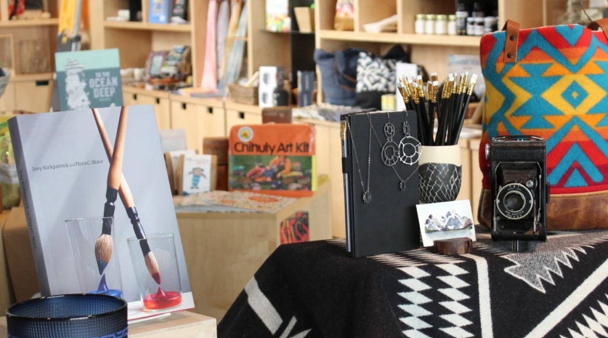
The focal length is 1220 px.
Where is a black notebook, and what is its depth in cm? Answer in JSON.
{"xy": [381, 182], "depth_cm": 181.3}
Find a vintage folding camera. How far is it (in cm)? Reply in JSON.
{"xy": [518, 188], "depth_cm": 183.7}
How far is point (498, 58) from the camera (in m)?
1.94
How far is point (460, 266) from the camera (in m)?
1.75
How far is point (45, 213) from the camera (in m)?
1.72
